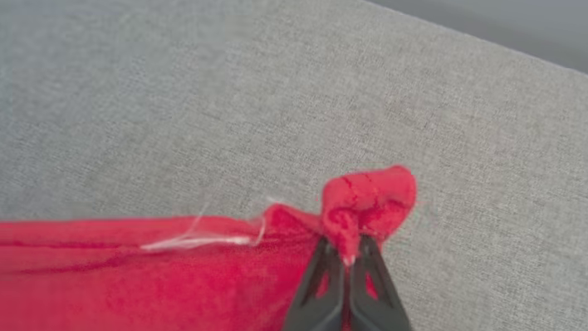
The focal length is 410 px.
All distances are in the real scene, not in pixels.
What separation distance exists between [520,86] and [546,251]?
0.349 ft

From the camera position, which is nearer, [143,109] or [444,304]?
[444,304]

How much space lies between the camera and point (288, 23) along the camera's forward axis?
0.277 meters

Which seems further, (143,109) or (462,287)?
(143,109)

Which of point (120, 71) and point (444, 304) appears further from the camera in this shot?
point (120, 71)

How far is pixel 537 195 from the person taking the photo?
0.708ft

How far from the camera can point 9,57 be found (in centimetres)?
27.3

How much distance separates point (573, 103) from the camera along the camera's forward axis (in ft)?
0.797

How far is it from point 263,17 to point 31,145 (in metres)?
0.160

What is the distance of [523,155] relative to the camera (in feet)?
0.746

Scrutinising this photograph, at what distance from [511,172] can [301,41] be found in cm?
15.1

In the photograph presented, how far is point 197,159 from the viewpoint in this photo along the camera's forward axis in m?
0.234

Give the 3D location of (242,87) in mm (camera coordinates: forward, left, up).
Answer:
(253, 30, 46)

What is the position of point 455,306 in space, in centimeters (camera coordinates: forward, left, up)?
(19.4, -8.1, -7.1)

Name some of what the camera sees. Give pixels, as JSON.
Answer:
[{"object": "garment", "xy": [369, 205]}]

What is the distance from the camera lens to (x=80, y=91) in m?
0.258

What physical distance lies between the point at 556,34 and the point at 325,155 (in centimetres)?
29.7

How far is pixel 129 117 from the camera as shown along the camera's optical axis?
248 mm
